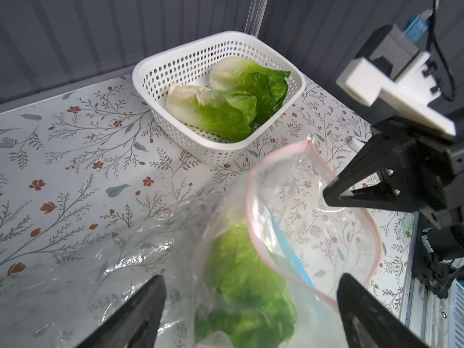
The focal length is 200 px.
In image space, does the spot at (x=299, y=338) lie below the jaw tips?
Yes
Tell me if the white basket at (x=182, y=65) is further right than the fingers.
No
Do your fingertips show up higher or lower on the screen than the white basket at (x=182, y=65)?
Lower
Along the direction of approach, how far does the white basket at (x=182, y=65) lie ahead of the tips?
40.8 centimetres
